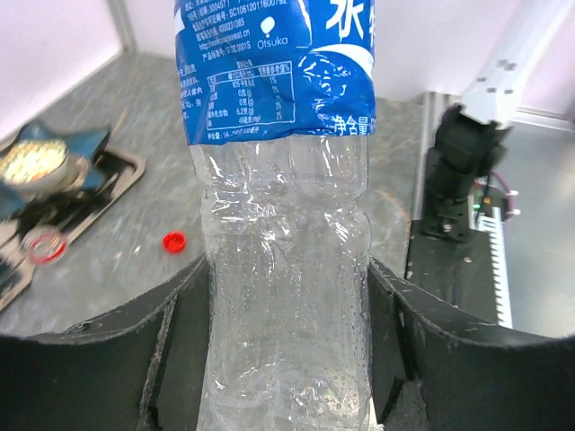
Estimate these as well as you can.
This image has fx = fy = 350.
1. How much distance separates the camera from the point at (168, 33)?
823 mm.
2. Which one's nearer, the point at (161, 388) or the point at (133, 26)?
The point at (161, 388).
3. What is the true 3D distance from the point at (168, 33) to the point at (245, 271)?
875 mm.
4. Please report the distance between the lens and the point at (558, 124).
694 mm.
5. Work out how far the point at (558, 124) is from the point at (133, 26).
963 mm.
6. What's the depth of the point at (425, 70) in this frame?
726 mm.
